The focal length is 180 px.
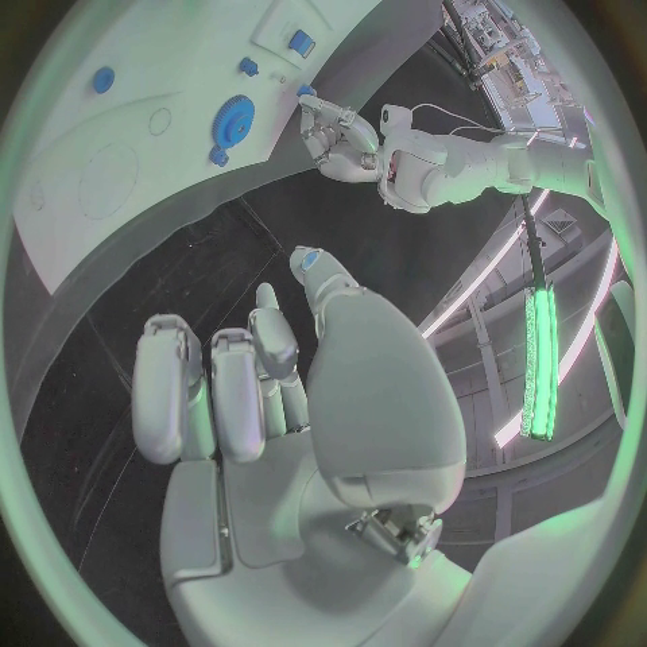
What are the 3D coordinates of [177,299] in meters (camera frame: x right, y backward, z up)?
(-0.573, -0.611, 0.076)

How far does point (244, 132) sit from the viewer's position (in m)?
0.174

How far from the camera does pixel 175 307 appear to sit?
61.1cm

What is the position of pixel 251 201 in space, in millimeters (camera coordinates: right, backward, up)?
(-333, -805, 492)

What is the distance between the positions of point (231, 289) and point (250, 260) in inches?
5.81

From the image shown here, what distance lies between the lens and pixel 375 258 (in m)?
1.006

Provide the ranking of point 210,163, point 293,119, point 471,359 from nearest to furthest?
point 210,163 → point 293,119 → point 471,359

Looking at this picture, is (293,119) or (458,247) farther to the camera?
(458,247)

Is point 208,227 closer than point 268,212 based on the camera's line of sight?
Yes

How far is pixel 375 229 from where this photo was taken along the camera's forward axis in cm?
93.1

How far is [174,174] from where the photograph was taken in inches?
5.78

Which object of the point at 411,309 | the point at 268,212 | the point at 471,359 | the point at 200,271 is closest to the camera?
the point at 200,271

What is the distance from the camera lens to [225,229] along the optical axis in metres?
0.729

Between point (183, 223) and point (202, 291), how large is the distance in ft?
1.738

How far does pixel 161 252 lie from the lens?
0.535 meters

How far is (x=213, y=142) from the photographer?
0.164 m

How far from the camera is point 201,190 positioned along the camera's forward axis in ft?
0.712

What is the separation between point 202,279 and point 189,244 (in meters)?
0.135

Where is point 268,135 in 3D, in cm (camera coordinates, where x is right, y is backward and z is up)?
(-8.7, -25.1, 26.8)

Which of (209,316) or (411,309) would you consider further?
(411,309)

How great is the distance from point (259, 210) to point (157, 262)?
525 mm

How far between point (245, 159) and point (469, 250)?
4.713ft

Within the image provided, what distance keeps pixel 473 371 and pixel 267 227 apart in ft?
10.101
